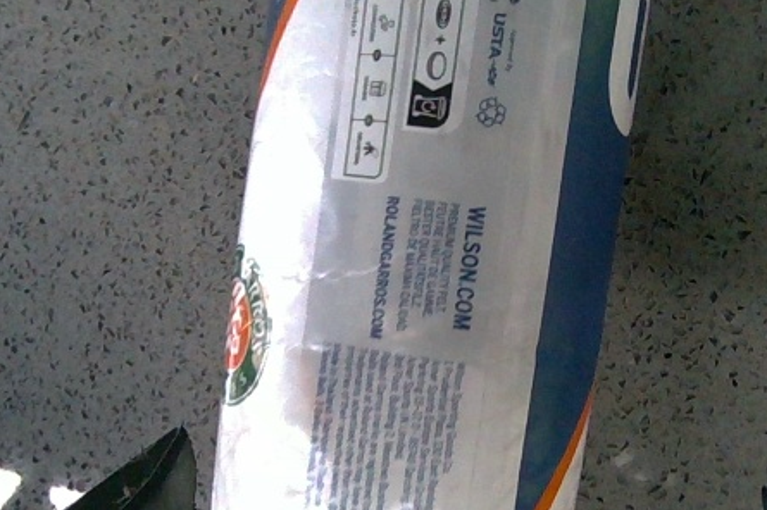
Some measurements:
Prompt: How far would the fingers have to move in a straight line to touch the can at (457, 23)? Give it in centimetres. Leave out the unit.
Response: 6

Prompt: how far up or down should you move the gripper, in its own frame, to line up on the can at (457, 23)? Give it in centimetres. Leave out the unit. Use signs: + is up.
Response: 6

